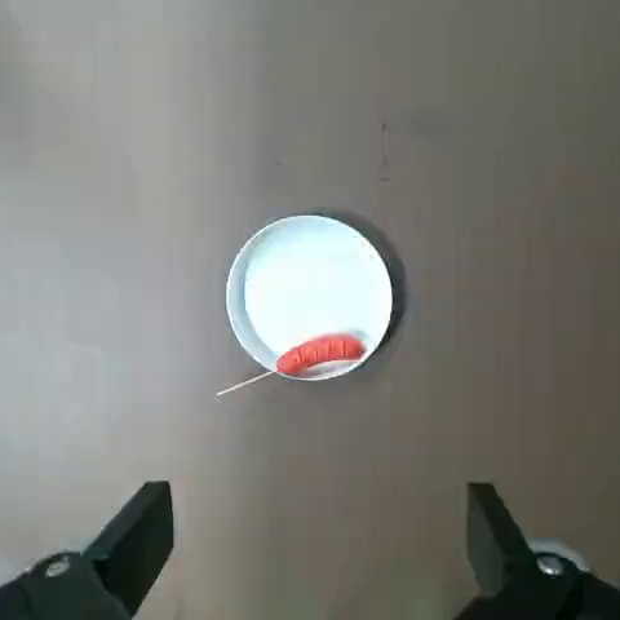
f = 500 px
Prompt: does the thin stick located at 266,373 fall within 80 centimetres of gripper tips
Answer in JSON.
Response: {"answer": true}

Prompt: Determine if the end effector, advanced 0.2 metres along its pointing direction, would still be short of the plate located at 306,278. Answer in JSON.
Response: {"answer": true}

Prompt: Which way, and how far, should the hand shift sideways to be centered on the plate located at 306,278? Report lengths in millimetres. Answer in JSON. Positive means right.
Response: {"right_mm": -43}

